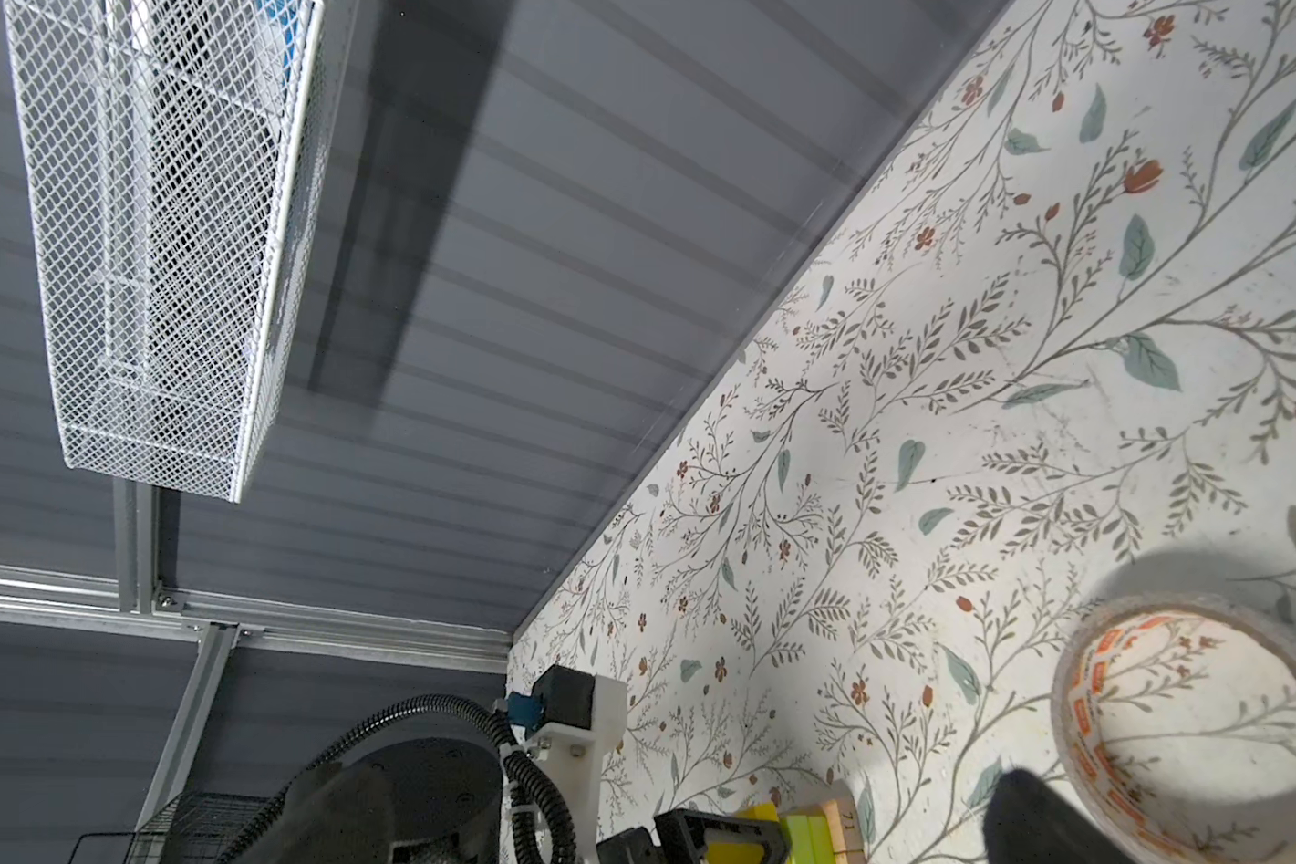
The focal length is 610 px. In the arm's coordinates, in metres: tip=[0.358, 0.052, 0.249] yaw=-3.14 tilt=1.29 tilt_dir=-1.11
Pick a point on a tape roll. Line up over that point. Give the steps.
Tape roll: pixel (1215, 724)
Where the gripper would land: (1277, 832)
Error right in the picture ≈ -0.004 m
Error up in the picture ≈ 0.032 m
Picture right, in the arm's axes = (cos(yaw), sin(yaw)) = (cos(-3.14), sin(-3.14)) = (-1.000, -0.002)
Picture up, in the arm's axes = (-sin(yaw), cos(yaw)) = (0.002, -1.000)
Move = error right × picture right + error up × picture up = -0.004 × (-1.000, -0.002) + 0.032 × (0.002, -1.000) = (0.004, -0.032) m
Target = tip + move = (0.358, 0.052) + (0.004, -0.032) = (0.362, 0.020) m
Length of the move = √(0.004² + (-0.032)²) = 0.032 m
Lined up already (within 0.02 m)? 0.032 ≥ 0.02, so no
